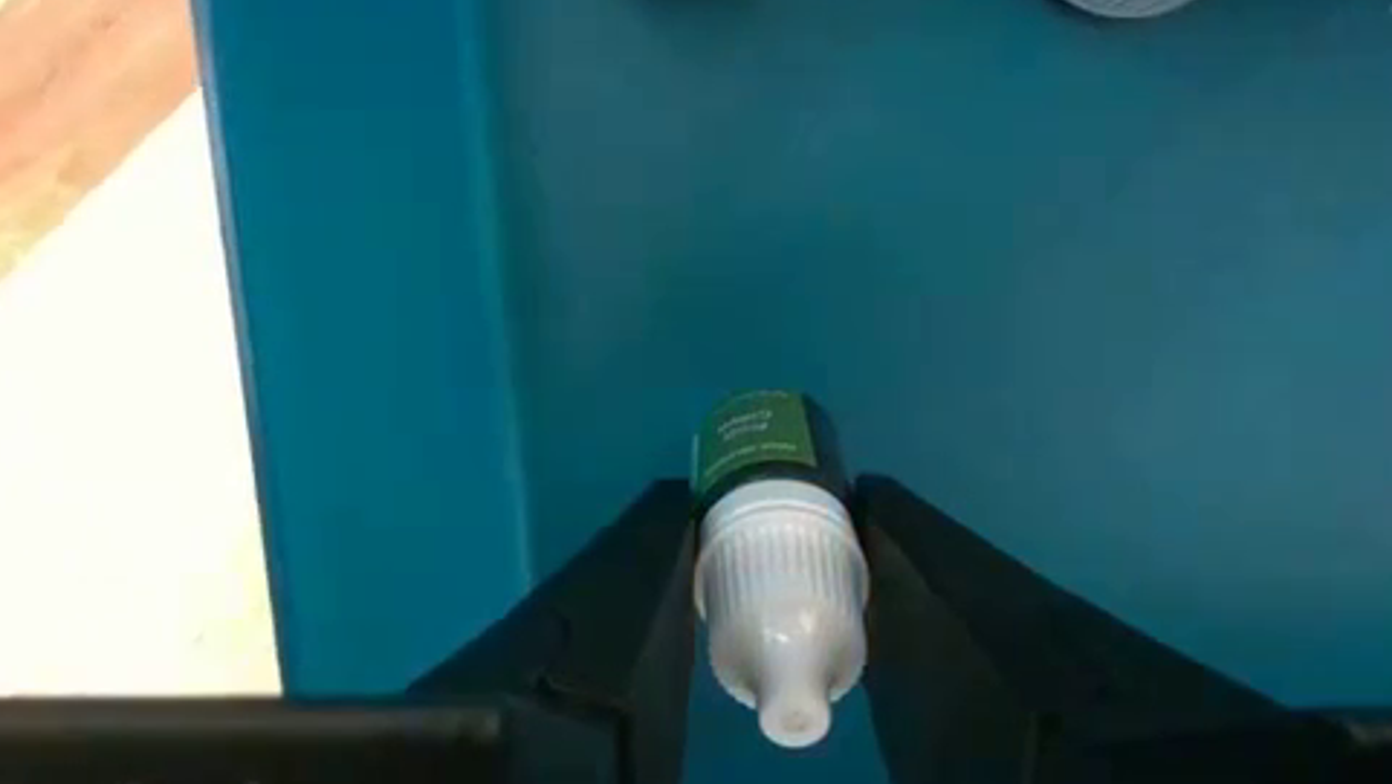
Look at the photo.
Input: Whats the length of the white cap at column 782, row 571
In cm, please.
Output: 2.6 centimeters
Input: Tell me how wide the white cap at column 782, row 571 is. In cm, please.
Output: 1.5 centimeters
